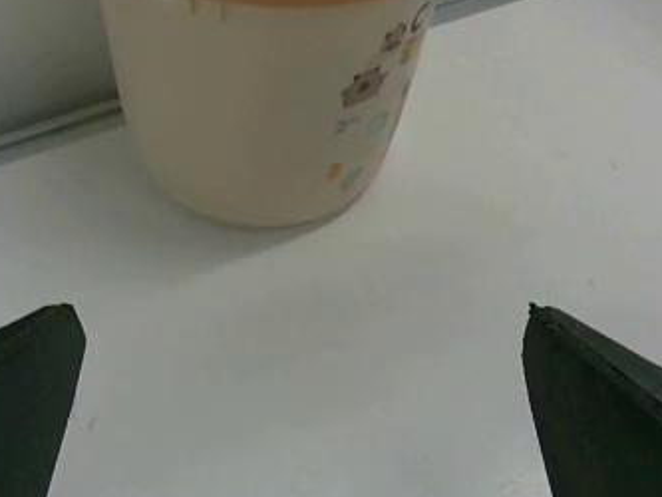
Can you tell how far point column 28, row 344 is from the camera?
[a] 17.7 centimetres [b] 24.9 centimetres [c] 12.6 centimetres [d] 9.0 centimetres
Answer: [c] 12.6 centimetres
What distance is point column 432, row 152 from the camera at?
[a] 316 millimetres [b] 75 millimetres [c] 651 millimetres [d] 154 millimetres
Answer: [c] 651 millimetres
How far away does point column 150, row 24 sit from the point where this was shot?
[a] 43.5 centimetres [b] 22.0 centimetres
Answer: [a] 43.5 centimetres
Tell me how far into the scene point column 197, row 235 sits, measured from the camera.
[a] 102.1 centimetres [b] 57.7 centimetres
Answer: [b] 57.7 centimetres
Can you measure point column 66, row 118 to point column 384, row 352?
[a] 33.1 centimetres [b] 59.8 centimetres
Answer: [a] 33.1 centimetres
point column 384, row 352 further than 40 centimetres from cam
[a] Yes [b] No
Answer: [a] Yes
